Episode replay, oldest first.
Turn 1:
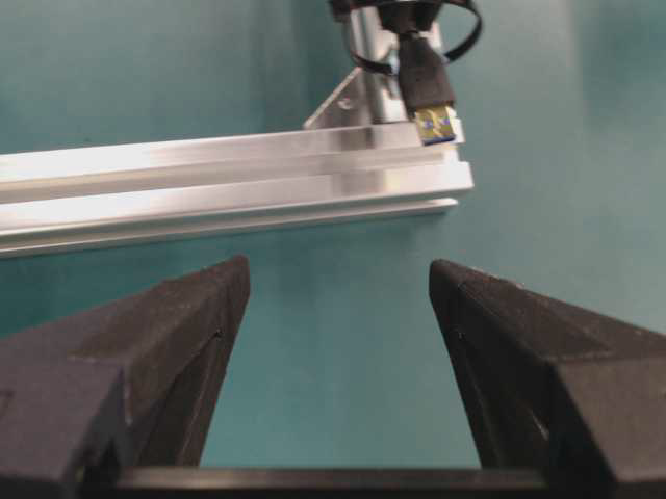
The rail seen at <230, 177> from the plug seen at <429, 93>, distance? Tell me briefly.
Estimated: 8 cm.
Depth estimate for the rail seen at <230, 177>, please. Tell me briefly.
Roughly 24 cm from the viewpoint.
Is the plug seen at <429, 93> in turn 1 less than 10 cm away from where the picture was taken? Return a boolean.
false
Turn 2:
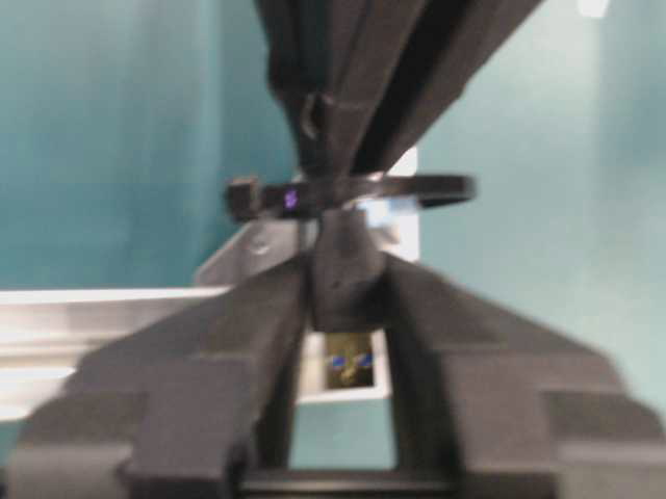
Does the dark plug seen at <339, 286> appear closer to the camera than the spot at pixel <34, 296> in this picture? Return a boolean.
true
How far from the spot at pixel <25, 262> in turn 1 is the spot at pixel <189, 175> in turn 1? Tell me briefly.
Around 7 cm, point to point.
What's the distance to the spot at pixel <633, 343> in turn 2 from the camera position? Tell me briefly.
Maybe 23 cm.
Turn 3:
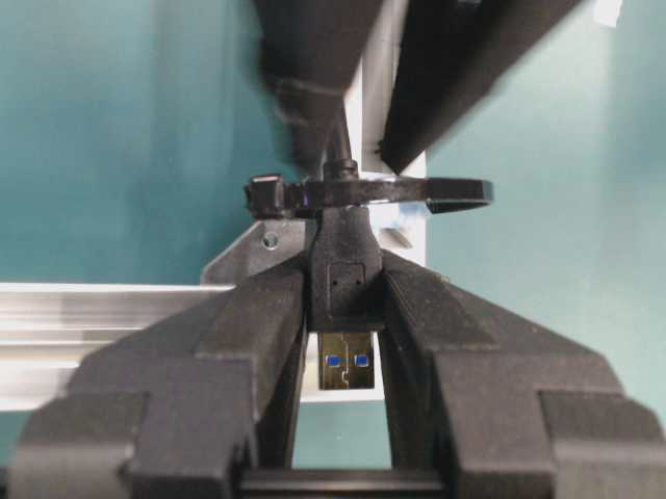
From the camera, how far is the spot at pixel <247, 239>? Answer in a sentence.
I'd say 17 cm.
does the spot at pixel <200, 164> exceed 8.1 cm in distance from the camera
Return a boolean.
true
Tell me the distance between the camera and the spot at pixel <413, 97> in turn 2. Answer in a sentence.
It's about 14 cm away.
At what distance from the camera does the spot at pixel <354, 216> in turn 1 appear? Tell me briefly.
Estimated at 26 cm.
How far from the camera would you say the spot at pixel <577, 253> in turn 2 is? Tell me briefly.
Roughly 23 cm.
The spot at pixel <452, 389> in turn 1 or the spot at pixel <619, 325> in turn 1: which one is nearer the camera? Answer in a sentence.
The spot at pixel <619, 325> in turn 1 is nearer.
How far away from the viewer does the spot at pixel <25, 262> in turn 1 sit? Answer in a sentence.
I'd say 25 cm.
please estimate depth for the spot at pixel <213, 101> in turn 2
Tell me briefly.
Maybe 20 cm.
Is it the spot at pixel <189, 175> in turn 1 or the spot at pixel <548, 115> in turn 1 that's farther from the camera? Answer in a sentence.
The farther one is the spot at pixel <548, 115> in turn 1.
